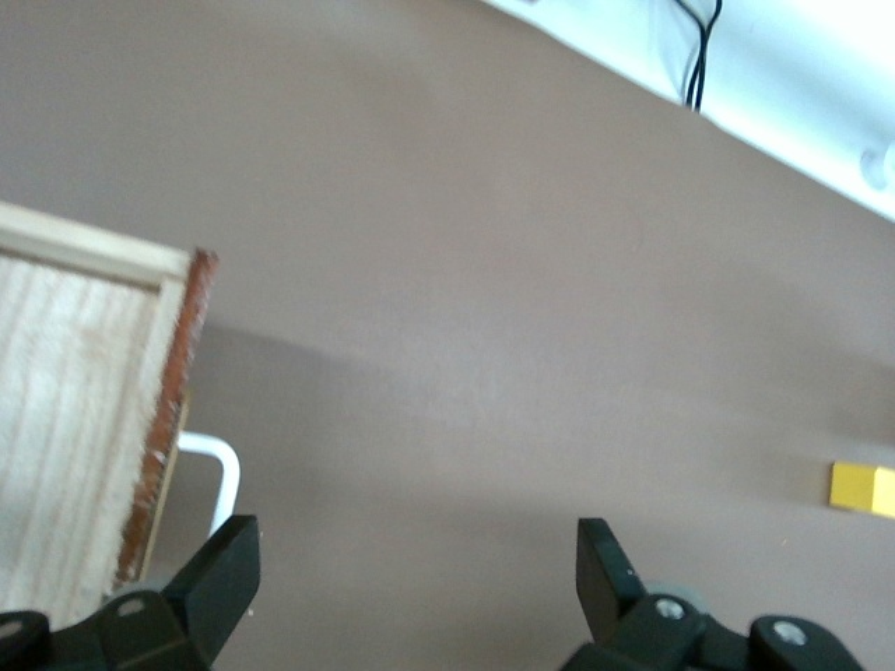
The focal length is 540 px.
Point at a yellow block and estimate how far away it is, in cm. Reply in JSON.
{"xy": [860, 489], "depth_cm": 62.5}
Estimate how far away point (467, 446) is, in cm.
46.8
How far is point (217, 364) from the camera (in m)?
0.397
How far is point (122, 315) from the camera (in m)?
0.258
